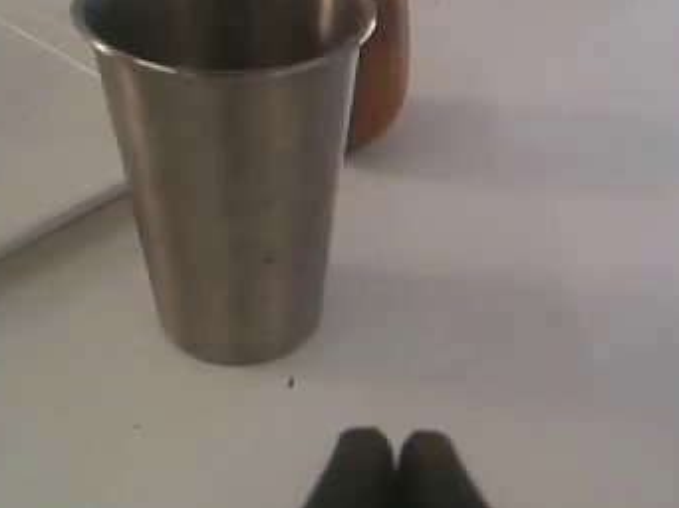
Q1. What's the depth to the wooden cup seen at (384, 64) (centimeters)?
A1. 44.0

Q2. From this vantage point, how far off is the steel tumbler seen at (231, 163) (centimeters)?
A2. 28.0

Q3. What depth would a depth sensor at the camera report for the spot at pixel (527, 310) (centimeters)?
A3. 37.6

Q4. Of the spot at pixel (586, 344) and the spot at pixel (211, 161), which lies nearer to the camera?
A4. spot at pixel (211, 161)

